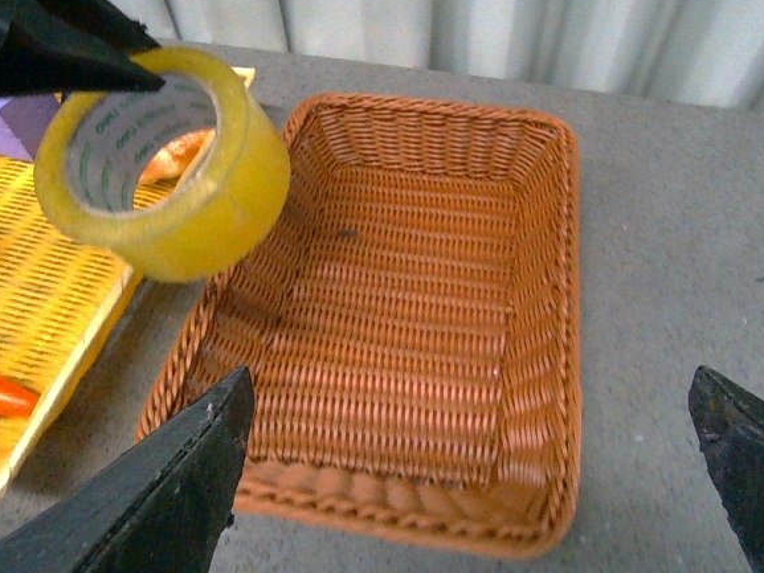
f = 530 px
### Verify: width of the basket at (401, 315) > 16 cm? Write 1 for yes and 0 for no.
1

